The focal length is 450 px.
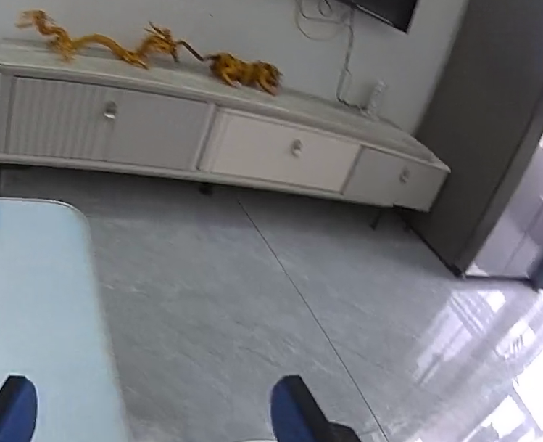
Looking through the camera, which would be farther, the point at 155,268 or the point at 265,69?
the point at 265,69

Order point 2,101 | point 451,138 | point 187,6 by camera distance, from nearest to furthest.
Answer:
point 2,101
point 187,6
point 451,138

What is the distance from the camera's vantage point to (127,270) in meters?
1.072

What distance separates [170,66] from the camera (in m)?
1.323

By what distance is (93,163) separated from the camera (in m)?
1.204

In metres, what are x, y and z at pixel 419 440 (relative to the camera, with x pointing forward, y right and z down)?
(0.986, 0.403, 0.523)

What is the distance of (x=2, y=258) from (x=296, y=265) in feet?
3.743

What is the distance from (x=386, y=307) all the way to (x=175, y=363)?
0.805 m

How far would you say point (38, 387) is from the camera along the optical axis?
0.242 metres

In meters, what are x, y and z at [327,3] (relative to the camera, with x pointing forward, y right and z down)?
(1.555, 0.254, -0.820)

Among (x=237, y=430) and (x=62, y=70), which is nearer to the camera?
(x=237, y=430)

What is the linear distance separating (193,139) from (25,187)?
0.530 meters

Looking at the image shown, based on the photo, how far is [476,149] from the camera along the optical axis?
183.5cm

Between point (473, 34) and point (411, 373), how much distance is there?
5.099 feet

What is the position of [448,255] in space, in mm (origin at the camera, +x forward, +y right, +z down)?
(1942, 826, 135)

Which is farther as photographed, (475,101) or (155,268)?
(475,101)

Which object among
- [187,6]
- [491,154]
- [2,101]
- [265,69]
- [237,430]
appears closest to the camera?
[237,430]

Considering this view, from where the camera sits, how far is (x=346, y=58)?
1.732 meters

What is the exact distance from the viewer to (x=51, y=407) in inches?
9.23

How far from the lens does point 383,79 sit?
1.875 metres

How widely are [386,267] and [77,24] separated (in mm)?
1381

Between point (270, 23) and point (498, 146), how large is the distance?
1067mm

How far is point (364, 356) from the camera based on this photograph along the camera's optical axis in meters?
1.170
